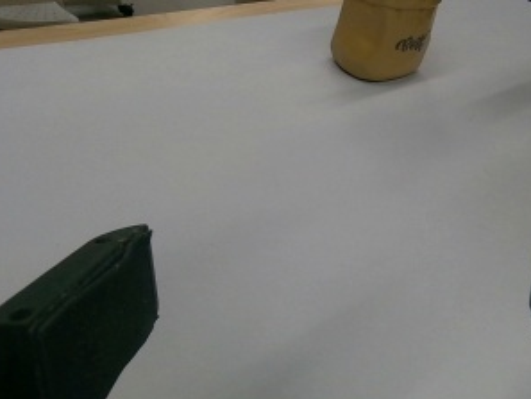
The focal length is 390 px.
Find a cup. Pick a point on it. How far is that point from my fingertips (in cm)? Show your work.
Where the fingertips would meet: at (335, 240), depth ≈ 11.4 cm
Cup: at (381, 36), depth ≈ 30.5 cm
Forward = object depth - fingertip depth = 30.5 - 11.4 = 19.1 cm
Right of the fingertips ≈ 5.3 cm
Down from the fingertips ≈ -14.8 cm
Distance = √(forward² + right² + down²) = √(19.1² + 5.3² + (-14.8)²) = 24.7 cm
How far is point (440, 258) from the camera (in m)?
0.200
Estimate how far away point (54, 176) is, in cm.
21.4
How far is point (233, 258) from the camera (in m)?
0.188
